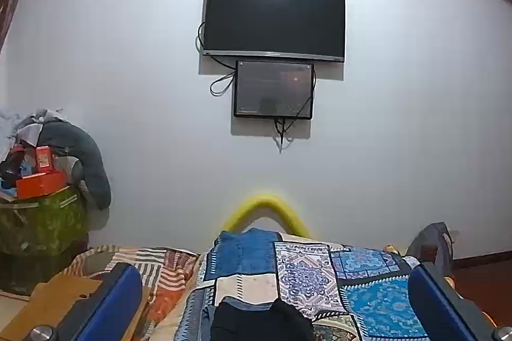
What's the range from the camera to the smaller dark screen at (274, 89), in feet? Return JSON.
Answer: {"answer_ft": 5.2}
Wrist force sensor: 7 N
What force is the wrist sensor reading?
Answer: It reads 7 N.
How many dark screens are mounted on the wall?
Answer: There are two dark screens on the wall.
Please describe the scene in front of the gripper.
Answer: A surface covered with patchwork and striped fabric stretches out in front of a plain wall, with a curved yellow object behind it. Dark screens with hanging cables are mounted on the wall above. A pile of assorted items sits on the left, and blue gripper fingers show at the bottom corners.
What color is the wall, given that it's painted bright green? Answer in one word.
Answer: White.
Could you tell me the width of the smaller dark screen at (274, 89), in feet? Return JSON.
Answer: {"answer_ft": 1.3}
